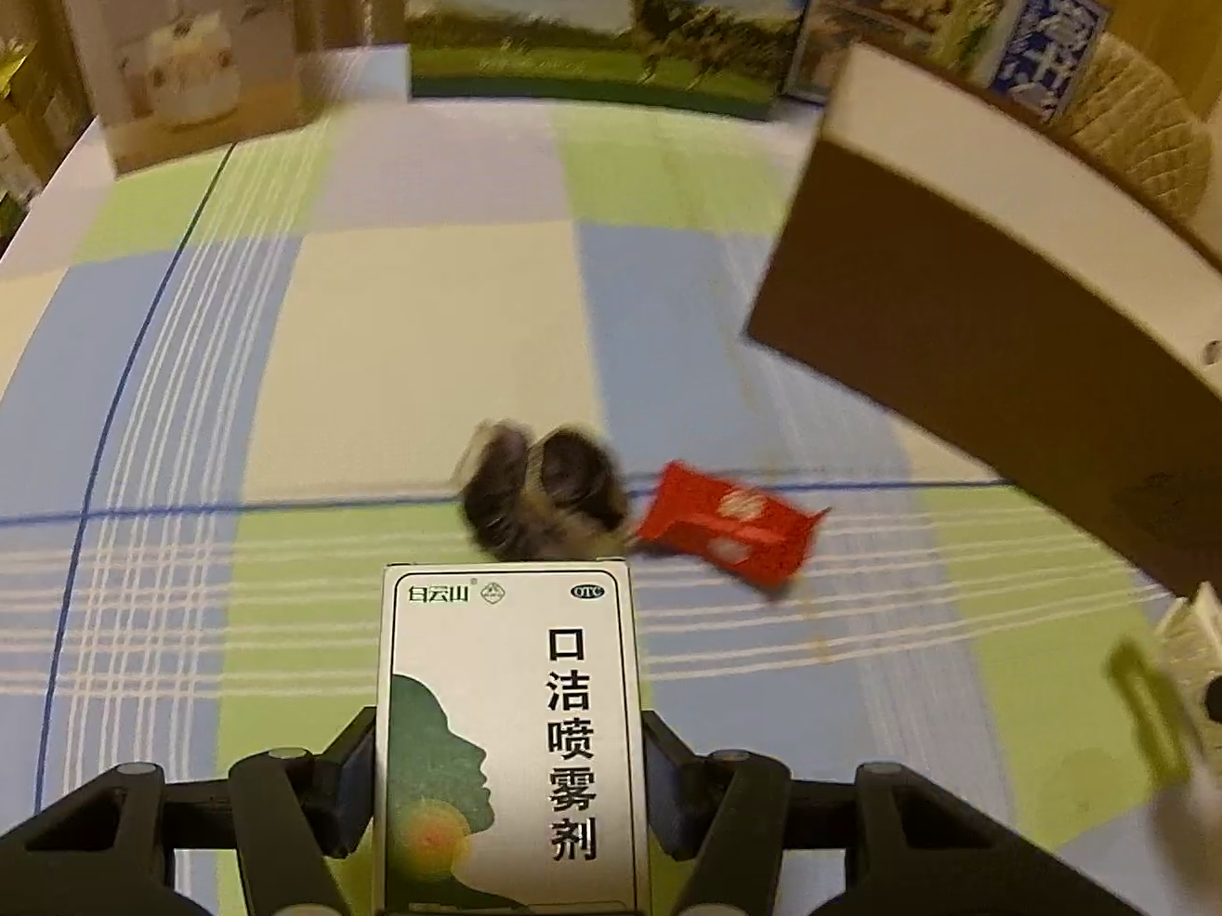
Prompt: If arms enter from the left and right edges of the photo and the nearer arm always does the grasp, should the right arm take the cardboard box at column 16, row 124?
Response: no

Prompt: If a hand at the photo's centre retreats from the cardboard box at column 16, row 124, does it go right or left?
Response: right

